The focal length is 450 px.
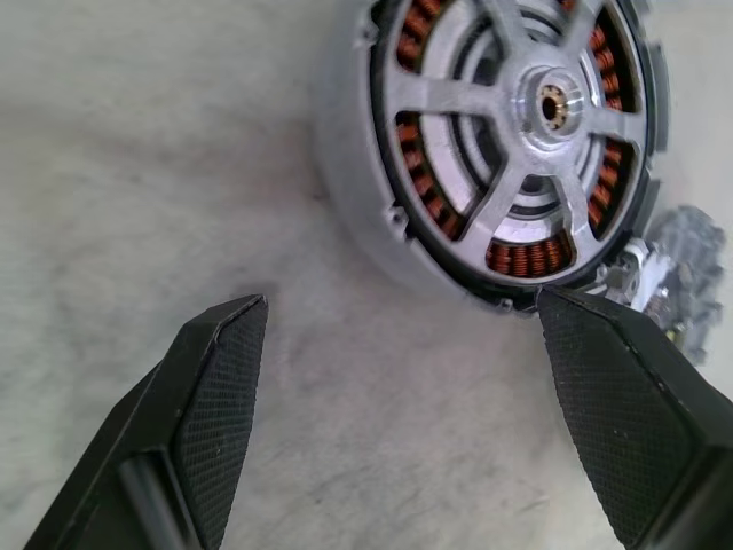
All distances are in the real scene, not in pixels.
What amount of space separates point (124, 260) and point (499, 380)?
110 millimetres

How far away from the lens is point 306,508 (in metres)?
0.11

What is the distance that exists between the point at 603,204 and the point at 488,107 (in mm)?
49

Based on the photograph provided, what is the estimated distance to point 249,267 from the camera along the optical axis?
0.10 metres

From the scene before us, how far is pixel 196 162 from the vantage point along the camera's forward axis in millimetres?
96

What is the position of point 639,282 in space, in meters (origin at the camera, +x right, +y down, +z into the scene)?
(0.082, 0.003, 0.132)

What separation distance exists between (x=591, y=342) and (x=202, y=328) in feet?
0.22

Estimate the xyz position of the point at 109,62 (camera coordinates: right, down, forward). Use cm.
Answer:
(-5.0, -4.2, 8.8)

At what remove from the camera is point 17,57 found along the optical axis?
0.08 m

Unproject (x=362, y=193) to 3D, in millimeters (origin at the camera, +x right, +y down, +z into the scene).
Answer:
(0, -17, 97)

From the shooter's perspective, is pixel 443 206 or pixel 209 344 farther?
pixel 443 206

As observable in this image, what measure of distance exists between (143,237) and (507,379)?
0.11 m

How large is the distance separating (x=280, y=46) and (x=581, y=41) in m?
0.07

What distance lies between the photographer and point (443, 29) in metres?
0.09

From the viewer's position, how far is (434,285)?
104mm

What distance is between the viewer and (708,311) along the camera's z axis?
0.18 metres

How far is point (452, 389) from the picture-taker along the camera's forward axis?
13.2 cm

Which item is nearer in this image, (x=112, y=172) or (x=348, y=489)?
(x=112, y=172)

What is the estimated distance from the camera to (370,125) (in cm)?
8.8

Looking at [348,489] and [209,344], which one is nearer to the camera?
[209,344]

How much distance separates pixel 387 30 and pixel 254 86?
0.03m
